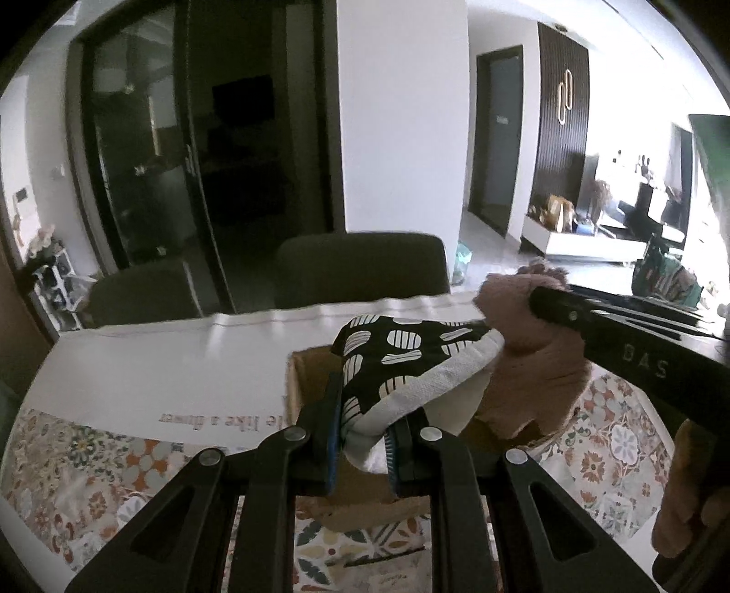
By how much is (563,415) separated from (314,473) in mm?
140

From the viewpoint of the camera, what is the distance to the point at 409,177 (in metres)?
1.192

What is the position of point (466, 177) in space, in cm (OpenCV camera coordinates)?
(133.0, -168.4, 310.9)

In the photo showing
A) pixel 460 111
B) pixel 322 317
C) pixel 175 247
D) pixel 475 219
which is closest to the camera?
pixel 322 317

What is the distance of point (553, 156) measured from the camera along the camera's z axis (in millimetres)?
1806

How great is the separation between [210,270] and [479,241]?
240.3 cm

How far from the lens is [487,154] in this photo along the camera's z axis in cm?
273.0

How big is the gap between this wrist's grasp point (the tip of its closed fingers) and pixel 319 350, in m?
0.134

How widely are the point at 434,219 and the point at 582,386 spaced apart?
4.438 ft

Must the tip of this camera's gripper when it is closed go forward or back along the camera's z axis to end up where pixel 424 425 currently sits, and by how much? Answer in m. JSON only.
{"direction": "back", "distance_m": 0.049}

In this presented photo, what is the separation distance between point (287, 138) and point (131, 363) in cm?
121.6

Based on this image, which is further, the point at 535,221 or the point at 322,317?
the point at 535,221

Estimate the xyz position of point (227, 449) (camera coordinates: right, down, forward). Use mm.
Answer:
(-182, 189, 316)

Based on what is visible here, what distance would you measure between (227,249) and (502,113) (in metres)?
2.984

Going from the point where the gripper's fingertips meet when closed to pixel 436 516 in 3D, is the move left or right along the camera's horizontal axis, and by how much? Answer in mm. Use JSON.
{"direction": "right", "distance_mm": 17}

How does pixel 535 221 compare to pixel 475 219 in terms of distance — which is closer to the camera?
pixel 535 221

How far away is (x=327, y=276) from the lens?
0.568 meters

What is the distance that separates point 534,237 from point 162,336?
2608 mm

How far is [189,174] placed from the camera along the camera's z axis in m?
1.099

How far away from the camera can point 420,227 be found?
136.3 centimetres

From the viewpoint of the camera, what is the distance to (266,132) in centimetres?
113.0

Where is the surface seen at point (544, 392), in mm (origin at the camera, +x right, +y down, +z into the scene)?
(105, 47, 133)

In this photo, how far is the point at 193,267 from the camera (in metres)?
1.434

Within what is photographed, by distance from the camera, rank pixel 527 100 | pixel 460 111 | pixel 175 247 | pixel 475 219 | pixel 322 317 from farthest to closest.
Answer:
1. pixel 475 219
2. pixel 527 100
3. pixel 175 247
4. pixel 460 111
5. pixel 322 317

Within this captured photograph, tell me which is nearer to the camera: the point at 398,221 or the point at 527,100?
the point at 398,221

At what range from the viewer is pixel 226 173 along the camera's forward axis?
1199 mm

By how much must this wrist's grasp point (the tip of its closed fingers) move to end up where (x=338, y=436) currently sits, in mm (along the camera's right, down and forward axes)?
(-7, 6, -47)
